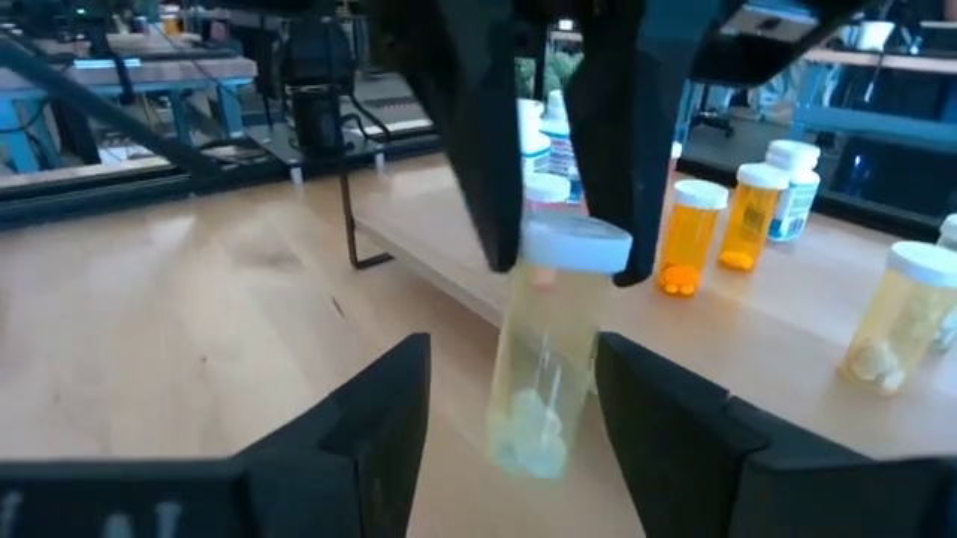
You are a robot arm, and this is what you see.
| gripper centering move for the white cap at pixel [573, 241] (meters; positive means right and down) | (0.009, -0.026) |
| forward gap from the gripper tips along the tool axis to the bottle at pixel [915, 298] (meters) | 0.069 |
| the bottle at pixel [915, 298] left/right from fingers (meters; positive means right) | 0.156 |
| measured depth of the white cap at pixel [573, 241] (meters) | 0.099 |
